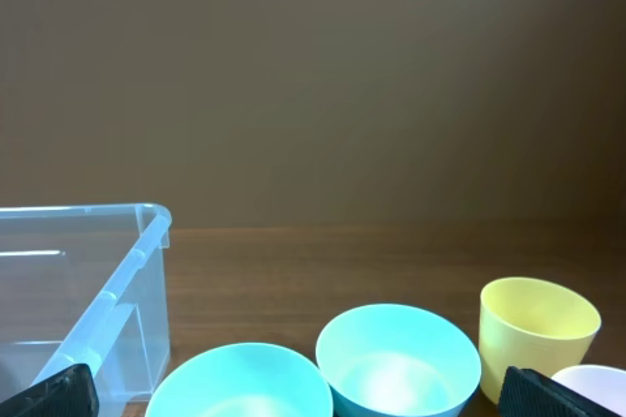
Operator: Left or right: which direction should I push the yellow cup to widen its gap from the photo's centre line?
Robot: Right.
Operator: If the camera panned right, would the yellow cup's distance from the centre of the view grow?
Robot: No.
